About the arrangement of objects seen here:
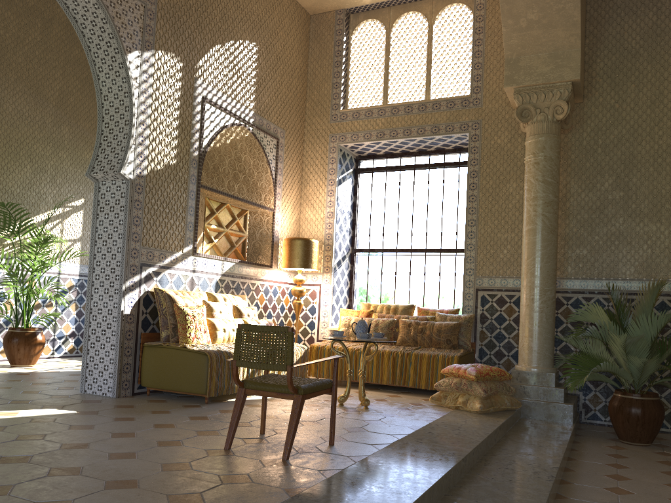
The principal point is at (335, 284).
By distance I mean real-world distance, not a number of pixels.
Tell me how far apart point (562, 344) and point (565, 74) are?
4607mm

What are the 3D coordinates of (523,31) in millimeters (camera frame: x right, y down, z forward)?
(3122, -4192, 9616)

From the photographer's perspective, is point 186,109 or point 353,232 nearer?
point 186,109

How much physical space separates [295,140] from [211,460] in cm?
880

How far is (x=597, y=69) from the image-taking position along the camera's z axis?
10.4 metres

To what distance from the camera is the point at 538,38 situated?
9.61 metres

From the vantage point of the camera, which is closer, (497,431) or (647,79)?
(497,431)

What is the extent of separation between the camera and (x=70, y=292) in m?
13.5

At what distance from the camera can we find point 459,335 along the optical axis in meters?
10.6

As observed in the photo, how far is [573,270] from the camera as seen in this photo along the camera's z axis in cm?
1033

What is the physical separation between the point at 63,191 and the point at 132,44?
608 centimetres

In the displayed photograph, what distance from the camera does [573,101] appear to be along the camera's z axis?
9984mm

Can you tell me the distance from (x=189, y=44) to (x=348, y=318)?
563 cm

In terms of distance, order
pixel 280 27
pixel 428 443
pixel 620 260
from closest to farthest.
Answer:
pixel 428 443, pixel 620 260, pixel 280 27

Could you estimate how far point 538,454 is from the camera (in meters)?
6.81

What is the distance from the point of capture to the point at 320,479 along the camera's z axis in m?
4.70

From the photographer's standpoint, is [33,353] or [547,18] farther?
[33,353]

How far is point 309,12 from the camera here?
1289cm

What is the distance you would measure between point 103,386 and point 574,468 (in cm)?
633

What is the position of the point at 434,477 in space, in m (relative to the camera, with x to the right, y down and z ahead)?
(0.84, 1.65, 4.94)

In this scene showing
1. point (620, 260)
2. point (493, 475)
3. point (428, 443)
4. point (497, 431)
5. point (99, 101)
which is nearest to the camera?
point (493, 475)

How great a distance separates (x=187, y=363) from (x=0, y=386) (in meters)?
3.04

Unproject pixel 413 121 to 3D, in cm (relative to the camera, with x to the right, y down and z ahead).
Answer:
(159, -331, 1181)
